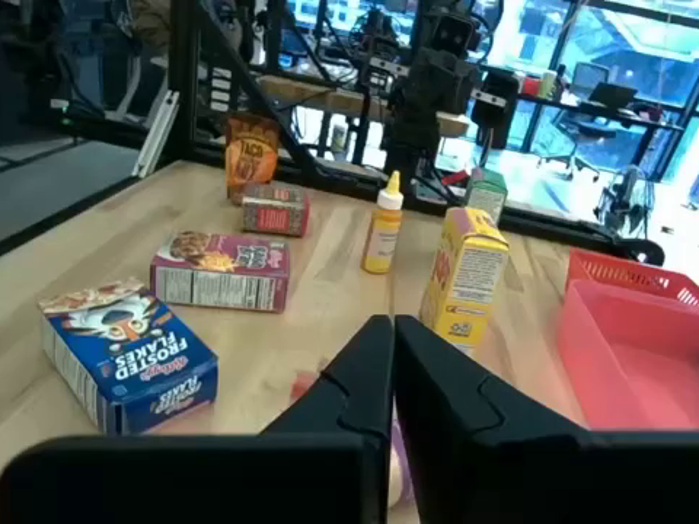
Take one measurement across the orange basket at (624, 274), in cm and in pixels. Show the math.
Actual size ~ 15.7 cm
Opposite edges: (569, 269), (697, 285)
Size in the image = sqrt((697 - 569)**2 + (285 - 269)**2) = 129 px
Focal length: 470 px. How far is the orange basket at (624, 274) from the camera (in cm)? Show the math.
Distance from the camera = focal length * actual size / size in the image = 470 * 15.7 / 129 = 57.2 cm
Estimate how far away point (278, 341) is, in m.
0.412
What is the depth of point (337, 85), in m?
1.716
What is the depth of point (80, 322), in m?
0.322
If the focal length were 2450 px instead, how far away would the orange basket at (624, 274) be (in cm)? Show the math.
Distance from the camera = focal length * actual size / size in the image = 2450 * 15.7 / 129 = 298.2 cm
